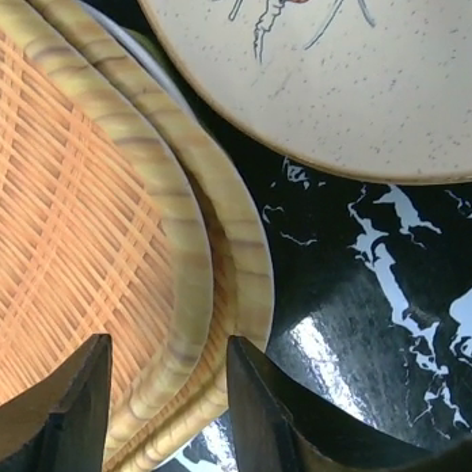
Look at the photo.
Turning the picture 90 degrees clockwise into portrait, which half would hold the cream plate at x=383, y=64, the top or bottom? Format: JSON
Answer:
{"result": "bottom"}
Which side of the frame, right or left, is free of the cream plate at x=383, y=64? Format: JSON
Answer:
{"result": "left"}
